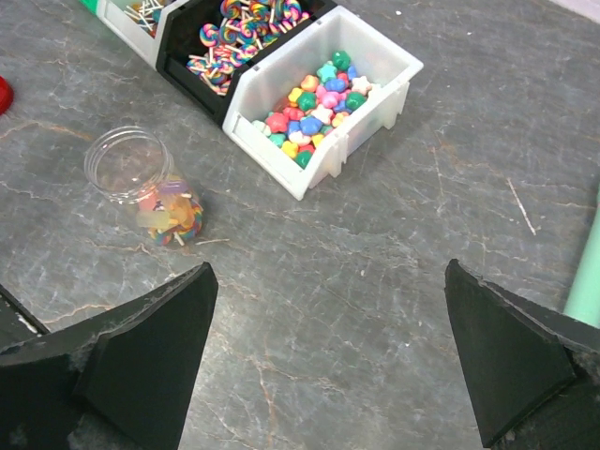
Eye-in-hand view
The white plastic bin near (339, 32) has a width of 5 inches.
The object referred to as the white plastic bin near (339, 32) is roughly 7 inches long.
